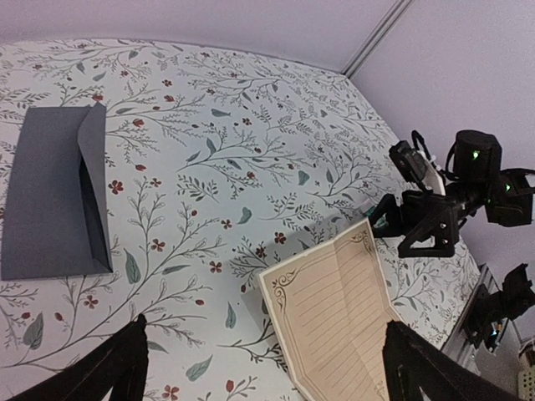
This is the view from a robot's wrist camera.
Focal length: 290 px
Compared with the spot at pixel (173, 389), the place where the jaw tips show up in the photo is higher.
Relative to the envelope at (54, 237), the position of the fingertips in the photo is lower.
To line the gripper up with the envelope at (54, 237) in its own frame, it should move 196 mm to the left and 39 mm down.
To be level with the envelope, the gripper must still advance 114 mm.
